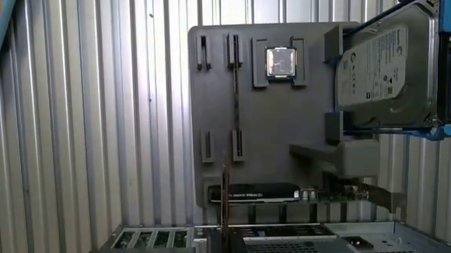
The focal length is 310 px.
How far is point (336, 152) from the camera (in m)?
0.247
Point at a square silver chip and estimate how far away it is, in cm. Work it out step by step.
Position in the image: (281, 58)
Opposite edges: (281, 47), (281, 77)
Size in the image = 77 - 47 = 30 px
True size ≈ 3.4 cm
Distance from the camera = focal length · true size / size in the image = 310 · 3.4 / 30 = 35.1 cm
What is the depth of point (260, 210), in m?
0.385
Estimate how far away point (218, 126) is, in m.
0.365
